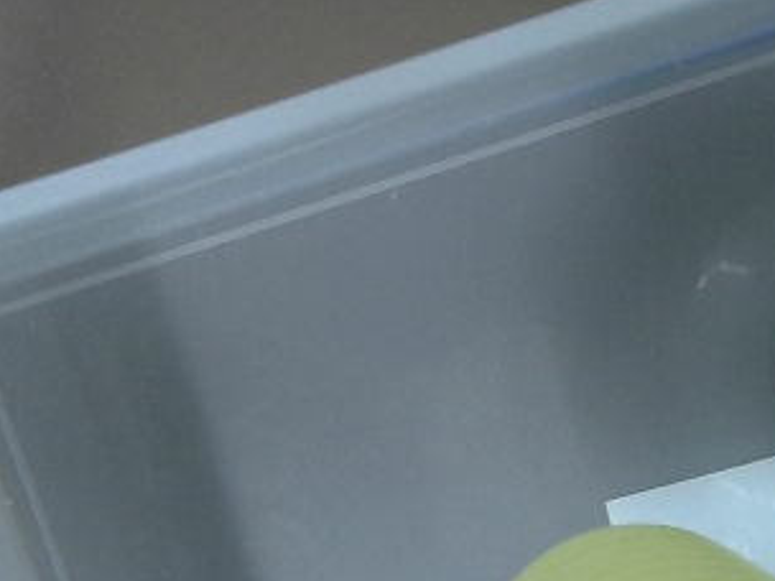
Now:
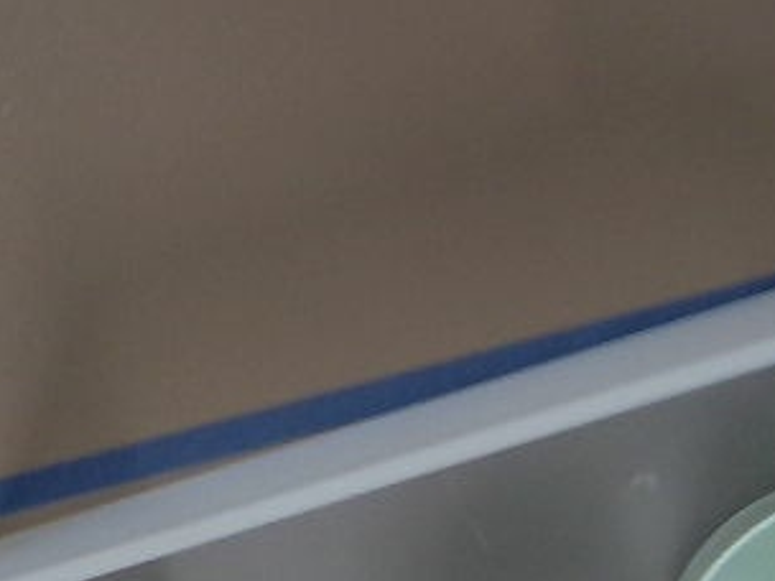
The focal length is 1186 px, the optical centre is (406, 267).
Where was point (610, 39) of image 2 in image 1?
out of view
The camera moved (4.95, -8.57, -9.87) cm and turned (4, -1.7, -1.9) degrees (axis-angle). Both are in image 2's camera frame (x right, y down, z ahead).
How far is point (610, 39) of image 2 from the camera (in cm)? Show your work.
Same point in image 1: out of view, so can't triangulate
Depth by eye ~ 35.5 cm
